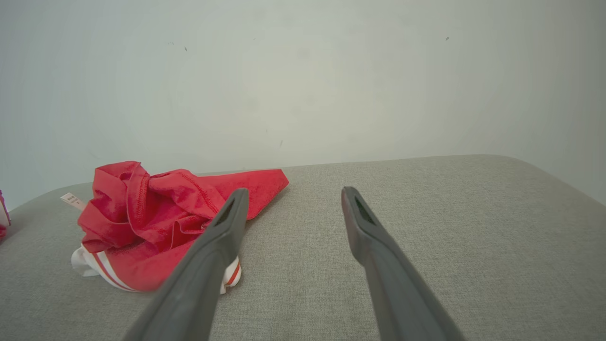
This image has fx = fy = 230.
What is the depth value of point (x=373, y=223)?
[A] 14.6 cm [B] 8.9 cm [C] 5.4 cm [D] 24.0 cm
B
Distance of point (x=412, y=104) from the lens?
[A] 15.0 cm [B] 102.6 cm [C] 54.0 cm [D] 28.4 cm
C
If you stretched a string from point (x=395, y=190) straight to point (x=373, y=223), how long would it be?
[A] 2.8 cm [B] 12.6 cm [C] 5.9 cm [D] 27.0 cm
D
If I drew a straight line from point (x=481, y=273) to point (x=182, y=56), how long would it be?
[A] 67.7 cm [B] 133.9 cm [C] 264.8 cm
A
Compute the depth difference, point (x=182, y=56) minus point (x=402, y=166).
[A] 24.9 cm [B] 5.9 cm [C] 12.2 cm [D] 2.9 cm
C
